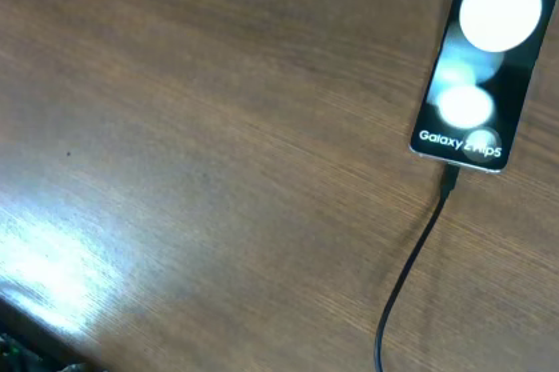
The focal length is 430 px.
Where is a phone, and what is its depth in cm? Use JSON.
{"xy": [464, 132], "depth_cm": 32.3}
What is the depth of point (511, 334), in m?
0.30
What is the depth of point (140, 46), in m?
0.40
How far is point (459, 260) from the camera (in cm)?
31.8
